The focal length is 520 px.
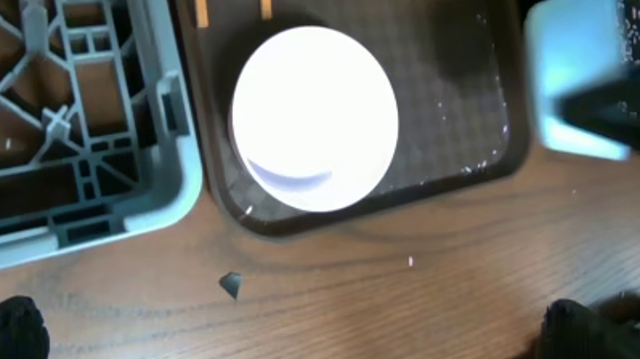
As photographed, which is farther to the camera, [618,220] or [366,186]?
[618,220]

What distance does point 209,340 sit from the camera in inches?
13.74

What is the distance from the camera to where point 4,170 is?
27.7 centimetres

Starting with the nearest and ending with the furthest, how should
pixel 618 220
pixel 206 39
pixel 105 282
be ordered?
pixel 105 282
pixel 206 39
pixel 618 220

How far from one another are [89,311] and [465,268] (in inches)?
11.74

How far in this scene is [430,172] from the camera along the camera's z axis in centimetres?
43.6

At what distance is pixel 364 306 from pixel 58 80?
0.880 feet

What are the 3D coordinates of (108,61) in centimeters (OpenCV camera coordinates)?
(-13.1, -7.3, 30.8)

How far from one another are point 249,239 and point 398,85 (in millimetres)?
173

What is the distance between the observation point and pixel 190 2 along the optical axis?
0.342 m

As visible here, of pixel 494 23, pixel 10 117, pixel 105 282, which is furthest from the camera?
pixel 494 23

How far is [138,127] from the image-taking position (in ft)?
1.023

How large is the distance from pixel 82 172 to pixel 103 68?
0.065 m

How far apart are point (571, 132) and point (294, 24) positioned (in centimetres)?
19.9

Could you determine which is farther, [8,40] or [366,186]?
[366,186]

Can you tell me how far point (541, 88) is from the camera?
326mm

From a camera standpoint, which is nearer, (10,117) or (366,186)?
(10,117)

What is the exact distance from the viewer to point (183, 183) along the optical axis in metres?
0.243

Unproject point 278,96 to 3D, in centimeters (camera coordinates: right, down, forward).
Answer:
(-3.0, -5.8, 36.2)

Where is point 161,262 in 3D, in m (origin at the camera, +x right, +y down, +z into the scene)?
(-0.103, 0.053, 0.334)

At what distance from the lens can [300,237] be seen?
0.380 m

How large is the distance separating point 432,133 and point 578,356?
35.9cm

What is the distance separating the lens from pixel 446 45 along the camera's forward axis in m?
0.447
